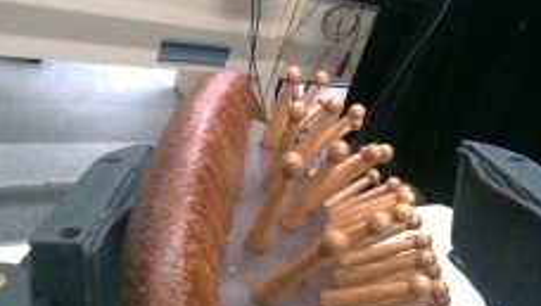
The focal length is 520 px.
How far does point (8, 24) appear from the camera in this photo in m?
1.152

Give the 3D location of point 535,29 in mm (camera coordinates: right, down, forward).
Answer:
(659, -308, 1297)

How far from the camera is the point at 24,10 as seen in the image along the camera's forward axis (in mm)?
1148

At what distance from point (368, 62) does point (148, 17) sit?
0.593 meters

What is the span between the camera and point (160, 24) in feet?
4.370

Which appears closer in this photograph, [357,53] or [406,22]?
[406,22]

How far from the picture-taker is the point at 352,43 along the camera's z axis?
1645mm

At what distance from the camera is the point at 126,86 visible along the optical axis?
197.4 centimetres

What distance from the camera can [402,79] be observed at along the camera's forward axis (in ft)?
4.401

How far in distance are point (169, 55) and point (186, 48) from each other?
5.0 cm

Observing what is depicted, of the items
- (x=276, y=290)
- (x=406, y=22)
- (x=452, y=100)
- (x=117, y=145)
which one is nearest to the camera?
(x=276, y=290)

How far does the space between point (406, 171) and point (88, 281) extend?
1525 millimetres

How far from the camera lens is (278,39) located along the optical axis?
152.5 cm

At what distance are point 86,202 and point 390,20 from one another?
1336 mm

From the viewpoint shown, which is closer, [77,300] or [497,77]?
[77,300]

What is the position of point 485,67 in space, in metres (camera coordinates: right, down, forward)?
(0.582, -0.232, 1.410)

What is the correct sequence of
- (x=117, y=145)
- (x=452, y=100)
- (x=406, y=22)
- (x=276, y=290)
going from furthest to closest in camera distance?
(x=117, y=145) > (x=452, y=100) > (x=406, y=22) > (x=276, y=290)

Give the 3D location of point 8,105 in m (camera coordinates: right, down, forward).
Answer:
(-0.834, -0.151, 1.605)

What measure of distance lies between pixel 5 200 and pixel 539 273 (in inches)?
53.55

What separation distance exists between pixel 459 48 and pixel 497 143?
0.276m

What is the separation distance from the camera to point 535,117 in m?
1.308

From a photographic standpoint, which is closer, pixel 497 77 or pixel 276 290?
pixel 276 290

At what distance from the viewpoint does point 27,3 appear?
3.742 feet
